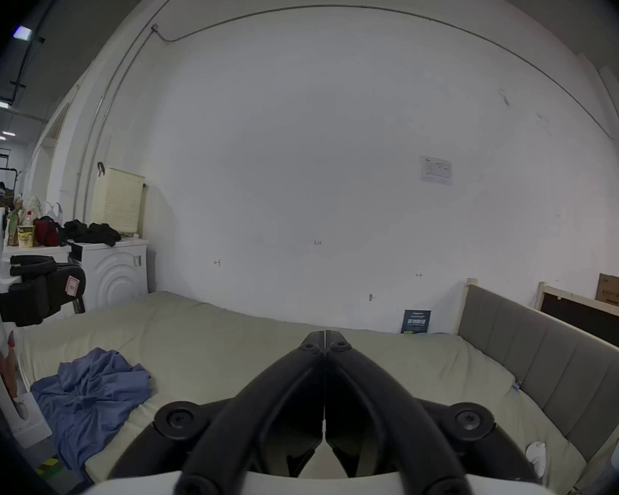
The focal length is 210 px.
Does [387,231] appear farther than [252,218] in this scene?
No

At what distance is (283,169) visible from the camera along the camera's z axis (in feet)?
3.961

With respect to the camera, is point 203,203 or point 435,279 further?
point 203,203

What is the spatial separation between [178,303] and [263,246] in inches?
26.22

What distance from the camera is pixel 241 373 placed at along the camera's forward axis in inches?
25.37

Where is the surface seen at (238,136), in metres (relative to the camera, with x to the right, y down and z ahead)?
(-0.489, -0.739, 1.244)

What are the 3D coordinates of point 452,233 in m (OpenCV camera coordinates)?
(0.858, -0.081, 1.072)

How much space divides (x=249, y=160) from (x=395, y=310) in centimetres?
129.3

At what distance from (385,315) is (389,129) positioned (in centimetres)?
114.6

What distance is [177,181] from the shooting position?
1.337 metres

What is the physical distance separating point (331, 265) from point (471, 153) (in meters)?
1.186

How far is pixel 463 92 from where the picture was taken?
0.970 m

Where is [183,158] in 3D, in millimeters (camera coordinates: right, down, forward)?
(-962, -661, 1323)

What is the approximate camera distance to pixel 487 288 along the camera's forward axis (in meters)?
1.033

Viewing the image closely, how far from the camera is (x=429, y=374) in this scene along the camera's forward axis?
0.641 m

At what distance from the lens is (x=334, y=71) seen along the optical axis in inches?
44.14

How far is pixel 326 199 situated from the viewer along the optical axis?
46.46 inches

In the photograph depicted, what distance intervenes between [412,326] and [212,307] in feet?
4.078

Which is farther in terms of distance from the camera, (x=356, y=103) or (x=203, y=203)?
(x=203, y=203)

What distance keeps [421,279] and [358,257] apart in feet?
1.352

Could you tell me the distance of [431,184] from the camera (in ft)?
3.543
